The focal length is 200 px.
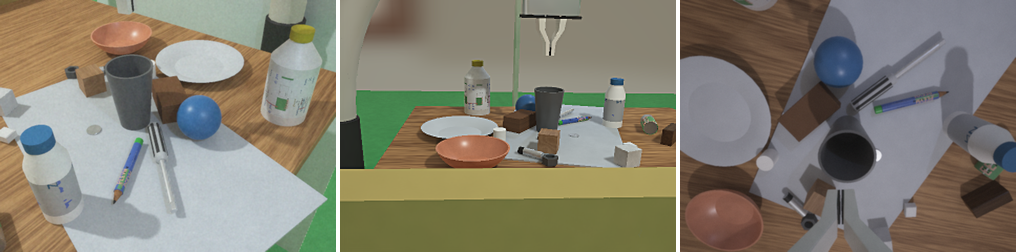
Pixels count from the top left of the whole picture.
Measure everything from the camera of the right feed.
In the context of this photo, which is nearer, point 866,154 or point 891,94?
point 866,154

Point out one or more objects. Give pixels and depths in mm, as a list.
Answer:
- cup (847, 152): 286 mm
- cap (768, 159): 296 mm
- block (810, 111): 265 mm
- ball (838, 62): 218 mm
- bottle (982, 139): 226 mm
- screwdriver (890, 79): 269 mm

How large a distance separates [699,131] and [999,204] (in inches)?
19.55

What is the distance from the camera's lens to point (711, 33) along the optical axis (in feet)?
0.88

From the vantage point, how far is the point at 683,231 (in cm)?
37.6

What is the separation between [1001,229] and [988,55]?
0.33 m

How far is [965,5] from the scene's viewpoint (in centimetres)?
25.7

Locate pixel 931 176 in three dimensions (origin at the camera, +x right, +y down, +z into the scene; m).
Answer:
(0.147, 0.089, 0.342)

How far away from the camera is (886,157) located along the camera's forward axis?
326 millimetres

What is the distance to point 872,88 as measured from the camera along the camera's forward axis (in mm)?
276

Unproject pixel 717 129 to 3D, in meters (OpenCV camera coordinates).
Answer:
(-0.206, 0.005, 0.307)

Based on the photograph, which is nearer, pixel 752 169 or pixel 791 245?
pixel 752 169

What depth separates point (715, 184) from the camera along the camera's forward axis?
0.34 m

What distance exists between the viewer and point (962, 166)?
1.101 ft

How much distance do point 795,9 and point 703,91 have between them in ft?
0.59

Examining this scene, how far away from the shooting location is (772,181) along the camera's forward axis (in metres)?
0.34

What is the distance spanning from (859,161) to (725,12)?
26.7cm

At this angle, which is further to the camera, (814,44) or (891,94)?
(891,94)
